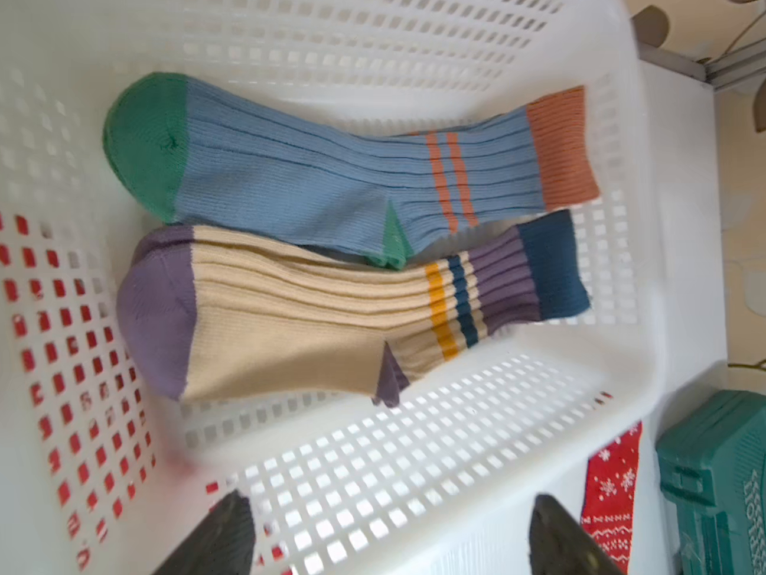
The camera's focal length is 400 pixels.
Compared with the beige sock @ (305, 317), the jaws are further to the right in the image.
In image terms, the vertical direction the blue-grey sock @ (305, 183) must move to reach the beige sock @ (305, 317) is down.
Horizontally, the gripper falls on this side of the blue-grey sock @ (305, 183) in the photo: right
